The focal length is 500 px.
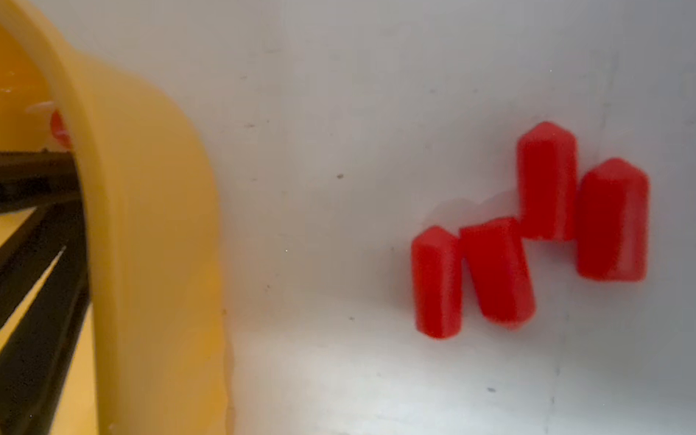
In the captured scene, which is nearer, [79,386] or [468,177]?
[468,177]

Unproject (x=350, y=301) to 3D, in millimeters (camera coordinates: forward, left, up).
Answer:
(136, 0, -21)

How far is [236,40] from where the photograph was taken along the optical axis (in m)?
0.135

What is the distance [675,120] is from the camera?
0.120 meters

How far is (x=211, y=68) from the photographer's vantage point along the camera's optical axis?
137 millimetres

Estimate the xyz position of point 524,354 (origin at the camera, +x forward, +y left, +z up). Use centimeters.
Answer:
(12.9, -4.0, -3.0)

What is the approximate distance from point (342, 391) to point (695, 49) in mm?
109

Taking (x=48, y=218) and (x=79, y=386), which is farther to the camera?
(x=79, y=386)

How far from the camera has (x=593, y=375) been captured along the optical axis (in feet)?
0.417

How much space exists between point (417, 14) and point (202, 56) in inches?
2.33

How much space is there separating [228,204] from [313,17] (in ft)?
0.174

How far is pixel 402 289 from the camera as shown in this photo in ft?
0.437

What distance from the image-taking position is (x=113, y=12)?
0.463ft

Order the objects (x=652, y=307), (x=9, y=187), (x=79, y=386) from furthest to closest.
1. (x=79, y=386)
2. (x=652, y=307)
3. (x=9, y=187)

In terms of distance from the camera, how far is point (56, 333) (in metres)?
0.100

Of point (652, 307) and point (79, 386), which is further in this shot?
point (79, 386)

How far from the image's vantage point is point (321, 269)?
0.448 feet

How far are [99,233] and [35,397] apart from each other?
3.7 centimetres

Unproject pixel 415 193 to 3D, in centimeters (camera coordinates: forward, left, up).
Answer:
(13.0, -1.6, 0.6)

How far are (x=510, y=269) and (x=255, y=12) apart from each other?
0.089 metres

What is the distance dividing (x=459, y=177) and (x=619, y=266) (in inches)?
1.46

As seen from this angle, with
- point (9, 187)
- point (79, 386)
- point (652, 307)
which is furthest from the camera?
point (79, 386)

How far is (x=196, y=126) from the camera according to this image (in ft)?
0.457
